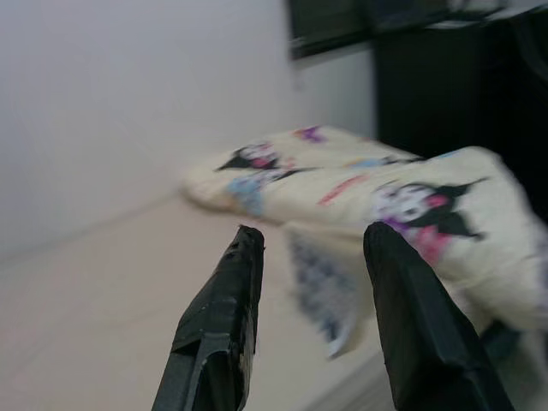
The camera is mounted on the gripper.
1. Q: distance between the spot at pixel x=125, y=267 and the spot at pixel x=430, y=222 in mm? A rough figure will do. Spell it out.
Seven hundred twenty-one millimetres
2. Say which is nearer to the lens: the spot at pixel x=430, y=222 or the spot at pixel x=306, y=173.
The spot at pixel x=430, y=222
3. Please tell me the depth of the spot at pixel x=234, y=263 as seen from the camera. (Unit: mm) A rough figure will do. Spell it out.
Eighty-two millimetres
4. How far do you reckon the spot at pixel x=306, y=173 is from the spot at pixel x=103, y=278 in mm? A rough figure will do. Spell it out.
Five hundred seventy-four millimetres
